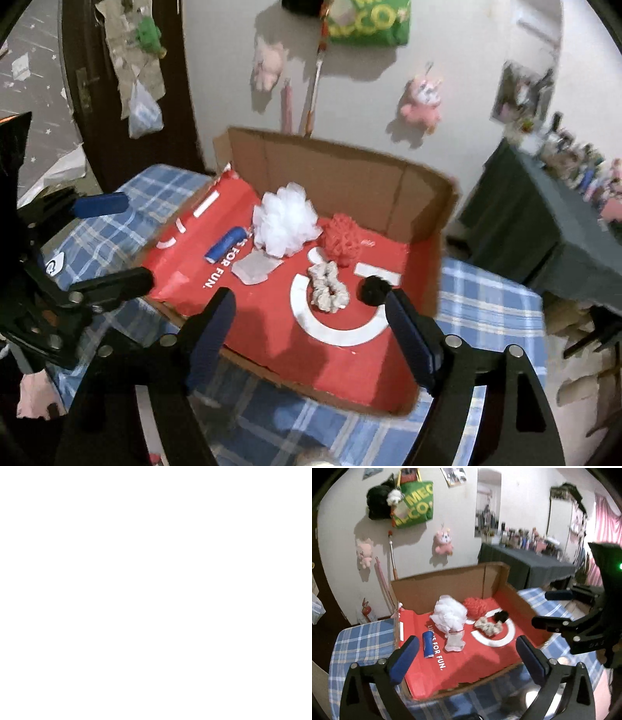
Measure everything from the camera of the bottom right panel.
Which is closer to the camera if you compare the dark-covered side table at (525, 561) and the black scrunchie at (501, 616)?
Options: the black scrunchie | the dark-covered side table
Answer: the black scrunchie
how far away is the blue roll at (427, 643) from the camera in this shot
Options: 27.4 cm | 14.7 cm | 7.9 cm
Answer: 27.4 cm
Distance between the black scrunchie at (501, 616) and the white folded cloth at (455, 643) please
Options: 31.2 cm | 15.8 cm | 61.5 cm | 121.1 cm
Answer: 15.8 cm
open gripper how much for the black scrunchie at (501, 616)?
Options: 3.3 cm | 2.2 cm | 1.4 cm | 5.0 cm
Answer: 5.0 cm
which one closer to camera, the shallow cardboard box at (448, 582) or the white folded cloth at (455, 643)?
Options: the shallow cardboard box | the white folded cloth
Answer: the white folded cloth
